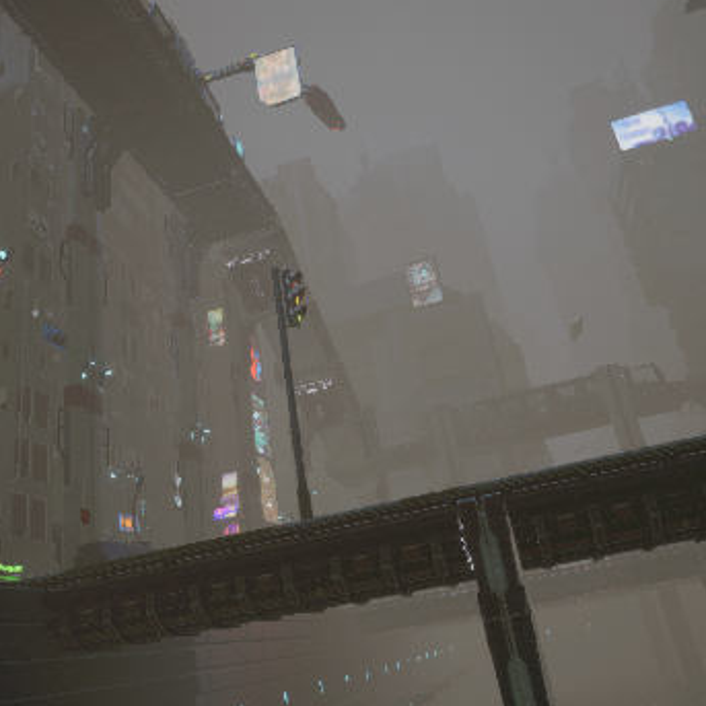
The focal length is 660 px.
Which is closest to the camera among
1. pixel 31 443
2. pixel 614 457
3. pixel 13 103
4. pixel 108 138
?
pixel 614 457

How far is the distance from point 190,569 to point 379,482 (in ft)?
138

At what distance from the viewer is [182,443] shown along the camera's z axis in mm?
40041

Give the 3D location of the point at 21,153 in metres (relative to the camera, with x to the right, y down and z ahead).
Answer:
(-20.23, -12.07, 40.94)

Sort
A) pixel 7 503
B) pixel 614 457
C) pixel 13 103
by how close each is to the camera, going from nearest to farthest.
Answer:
pixel 614 457 < pixel 7 503 < pixel 13 103

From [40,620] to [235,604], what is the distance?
5.84 m

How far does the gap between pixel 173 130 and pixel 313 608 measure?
30.5 metres

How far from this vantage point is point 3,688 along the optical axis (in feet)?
54.1

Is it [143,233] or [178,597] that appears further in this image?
[143,233]

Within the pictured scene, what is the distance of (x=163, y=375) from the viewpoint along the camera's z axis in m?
54.3

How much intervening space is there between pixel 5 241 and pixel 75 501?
18205 mm

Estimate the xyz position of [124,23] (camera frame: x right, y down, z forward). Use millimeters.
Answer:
(-11050, -15832, 32646)

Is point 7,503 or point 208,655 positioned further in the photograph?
point 7,503

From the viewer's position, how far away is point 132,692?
21459 millimetres

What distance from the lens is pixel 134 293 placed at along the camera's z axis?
175 feet

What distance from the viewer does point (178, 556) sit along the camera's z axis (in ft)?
61.0

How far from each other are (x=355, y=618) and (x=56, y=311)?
101 feet

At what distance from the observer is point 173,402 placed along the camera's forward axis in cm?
5482

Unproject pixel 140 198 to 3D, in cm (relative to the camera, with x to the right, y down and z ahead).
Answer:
(-1878, -1352, 5913)

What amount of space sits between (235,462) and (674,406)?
43370 millimetres

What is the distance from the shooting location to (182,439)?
4014 centimetres

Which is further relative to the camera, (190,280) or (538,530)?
(190,280)

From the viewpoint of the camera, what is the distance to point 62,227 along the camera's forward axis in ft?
150
